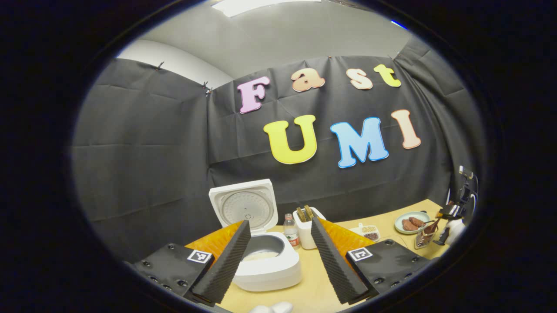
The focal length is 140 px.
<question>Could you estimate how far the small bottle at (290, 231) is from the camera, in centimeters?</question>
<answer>Estimated at 56.3cm.</answer>
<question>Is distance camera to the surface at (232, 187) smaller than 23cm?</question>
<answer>nope</answer>
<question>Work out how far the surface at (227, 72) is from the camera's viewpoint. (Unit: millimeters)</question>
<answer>Looks like 2221mm.</answer>
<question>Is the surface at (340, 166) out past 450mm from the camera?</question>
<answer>yep</answer>
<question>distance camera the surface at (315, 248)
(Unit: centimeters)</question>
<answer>Roughly 52.0cm from the viewpoint.</answer>
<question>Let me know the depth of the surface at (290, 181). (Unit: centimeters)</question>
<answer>Around 89.9cm.</answer>
